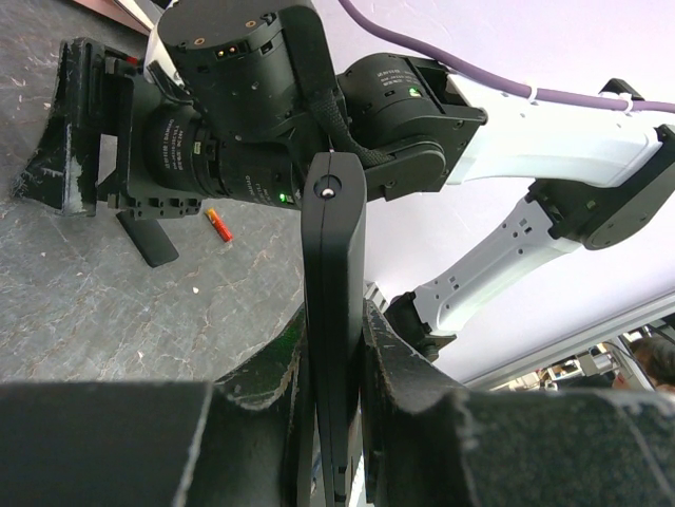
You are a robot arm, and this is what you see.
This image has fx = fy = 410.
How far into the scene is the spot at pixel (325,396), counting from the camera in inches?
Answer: 4.4
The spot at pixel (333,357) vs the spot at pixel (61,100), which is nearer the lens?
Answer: spot at pixel (333,357)
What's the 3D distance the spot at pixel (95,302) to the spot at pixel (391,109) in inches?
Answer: 9.7
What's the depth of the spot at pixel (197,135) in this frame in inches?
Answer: 9.5
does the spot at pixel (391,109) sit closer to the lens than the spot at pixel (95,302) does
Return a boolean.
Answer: true
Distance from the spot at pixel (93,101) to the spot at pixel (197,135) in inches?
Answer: 2.4
